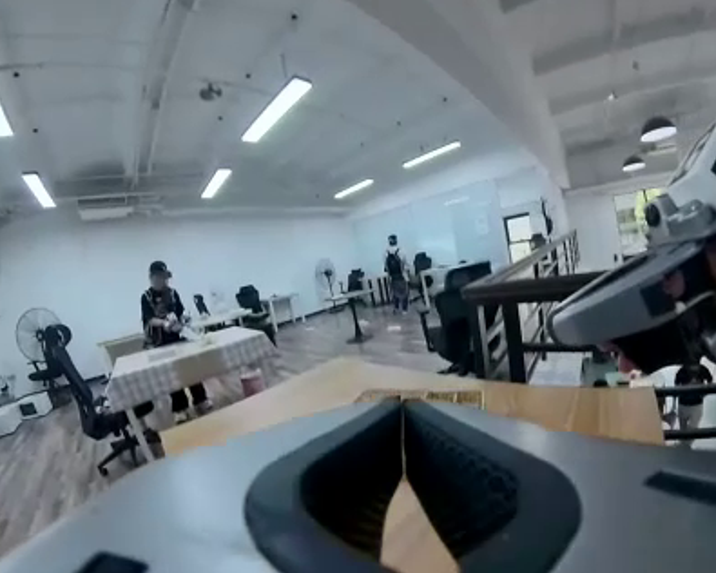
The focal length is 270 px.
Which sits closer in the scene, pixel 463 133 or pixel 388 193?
pixel 463 133

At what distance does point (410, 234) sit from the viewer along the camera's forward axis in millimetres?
6425

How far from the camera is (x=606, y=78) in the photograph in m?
2.87

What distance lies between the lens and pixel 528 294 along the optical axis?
0.84 m

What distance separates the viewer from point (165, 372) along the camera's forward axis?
1906 millimetres

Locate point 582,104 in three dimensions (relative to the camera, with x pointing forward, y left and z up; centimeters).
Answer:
(369.8, -448.3, 370.0)

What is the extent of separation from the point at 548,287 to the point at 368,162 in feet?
21.27

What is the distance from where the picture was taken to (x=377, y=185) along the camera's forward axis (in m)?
6.75

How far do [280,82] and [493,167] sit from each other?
4545 mm

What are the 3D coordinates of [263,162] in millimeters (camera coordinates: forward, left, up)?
(5597, 2131, 2676)

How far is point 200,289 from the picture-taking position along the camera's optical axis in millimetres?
5927

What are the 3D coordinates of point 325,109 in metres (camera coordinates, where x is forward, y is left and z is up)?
(4.059, 0.623, 2.931)

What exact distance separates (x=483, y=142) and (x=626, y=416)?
6312 mm

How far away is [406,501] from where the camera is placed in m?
0.44

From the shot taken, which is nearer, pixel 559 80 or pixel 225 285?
pixel 559 80

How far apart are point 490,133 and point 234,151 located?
5496mm

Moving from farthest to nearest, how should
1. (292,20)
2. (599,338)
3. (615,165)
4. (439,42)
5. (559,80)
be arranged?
(615,165) → (559,80) → (292,20) → (439,42) → (599,338)

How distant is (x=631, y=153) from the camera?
409.9 centimetres

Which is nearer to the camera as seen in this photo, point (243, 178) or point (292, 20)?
point (292, 20)

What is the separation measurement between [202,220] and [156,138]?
249.9cm

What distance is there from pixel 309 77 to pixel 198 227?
4335 millimetres

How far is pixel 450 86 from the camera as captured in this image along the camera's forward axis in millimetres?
3581

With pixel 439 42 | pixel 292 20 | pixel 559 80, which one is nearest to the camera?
pixel 439 42
